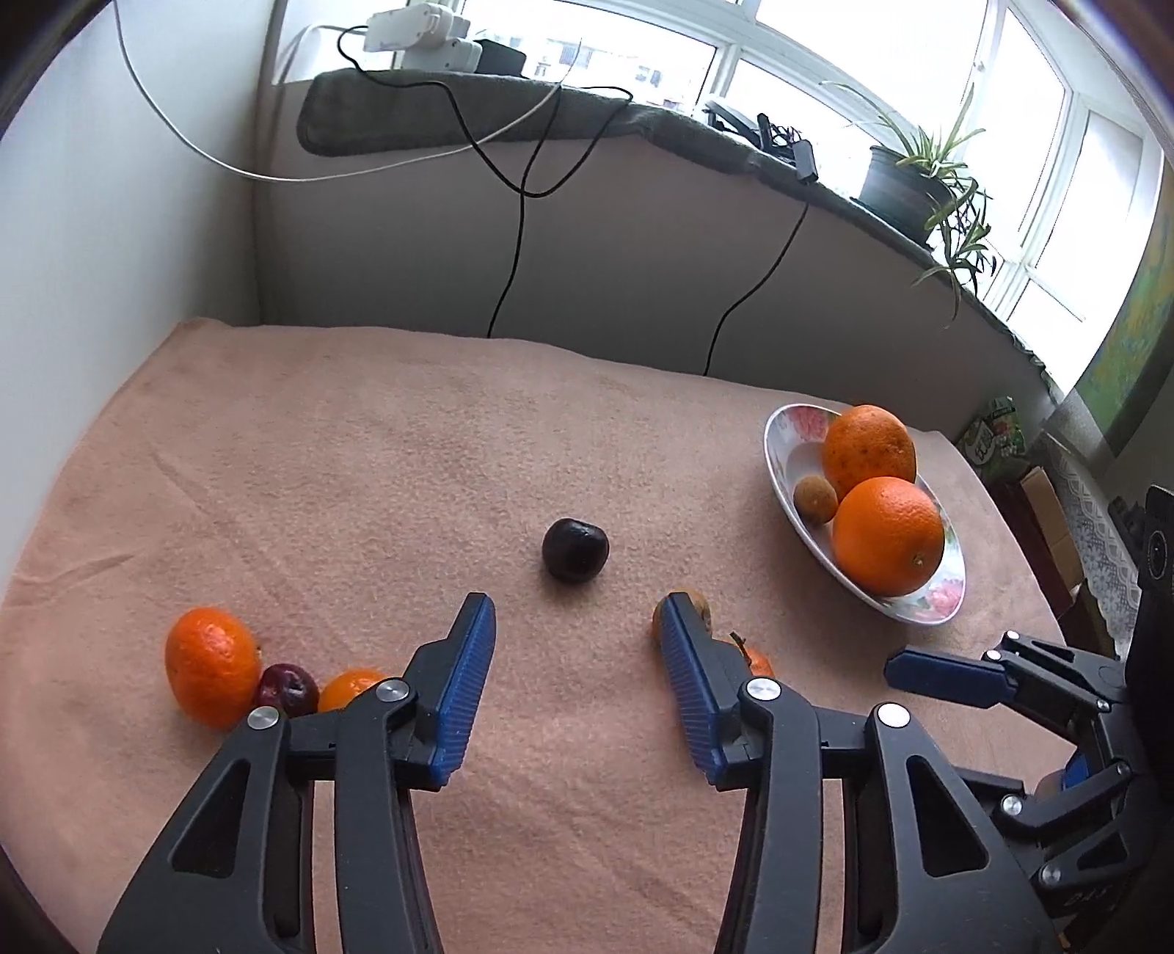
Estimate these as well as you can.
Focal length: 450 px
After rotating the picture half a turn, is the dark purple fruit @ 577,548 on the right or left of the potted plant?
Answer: right
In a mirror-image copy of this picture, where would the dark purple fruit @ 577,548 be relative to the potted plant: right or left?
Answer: right
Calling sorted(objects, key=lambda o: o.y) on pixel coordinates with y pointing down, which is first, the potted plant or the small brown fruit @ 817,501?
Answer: the potted plant
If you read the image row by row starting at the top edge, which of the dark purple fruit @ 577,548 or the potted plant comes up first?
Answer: the potted plant
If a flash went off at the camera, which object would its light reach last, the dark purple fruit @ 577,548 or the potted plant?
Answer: the potted plant
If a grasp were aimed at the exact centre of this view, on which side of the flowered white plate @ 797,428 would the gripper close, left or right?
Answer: left
